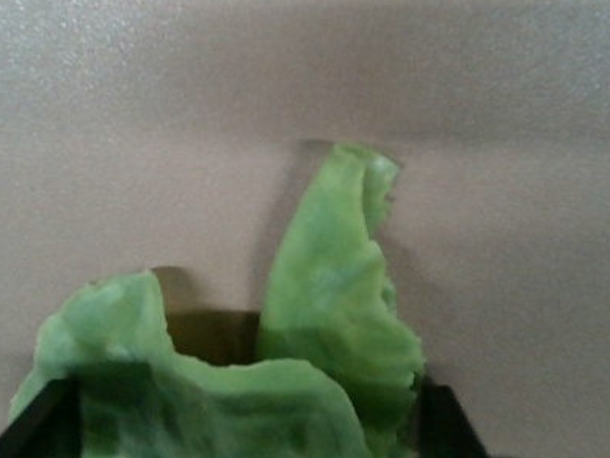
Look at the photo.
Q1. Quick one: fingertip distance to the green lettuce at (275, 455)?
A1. approx. 0.031 m

